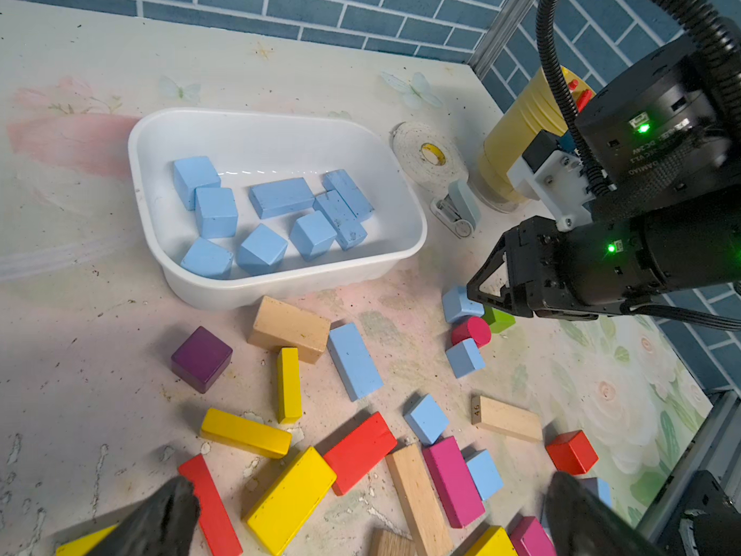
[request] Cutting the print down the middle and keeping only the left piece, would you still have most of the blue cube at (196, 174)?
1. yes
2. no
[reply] 1
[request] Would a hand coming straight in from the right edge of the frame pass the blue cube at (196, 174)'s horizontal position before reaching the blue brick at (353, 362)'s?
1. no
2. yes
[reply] 1
